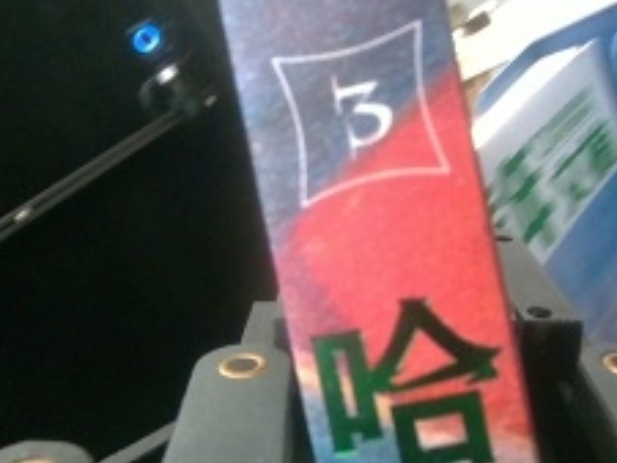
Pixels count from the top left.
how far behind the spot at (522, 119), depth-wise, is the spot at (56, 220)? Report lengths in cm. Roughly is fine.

109

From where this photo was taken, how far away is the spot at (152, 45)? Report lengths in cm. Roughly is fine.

157

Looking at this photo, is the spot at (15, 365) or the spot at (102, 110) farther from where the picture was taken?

spot at (102, 110)

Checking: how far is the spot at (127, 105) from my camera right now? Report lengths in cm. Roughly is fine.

156

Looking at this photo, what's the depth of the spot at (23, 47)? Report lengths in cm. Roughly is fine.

142

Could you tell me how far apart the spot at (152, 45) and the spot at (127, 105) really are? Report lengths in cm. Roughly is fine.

17

